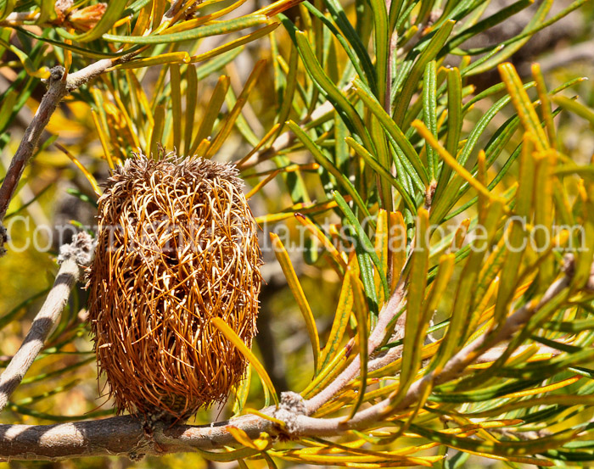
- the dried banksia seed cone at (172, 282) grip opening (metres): 0.06
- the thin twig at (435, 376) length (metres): 0.09
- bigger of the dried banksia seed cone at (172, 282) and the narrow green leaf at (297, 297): dried banksia seed cone
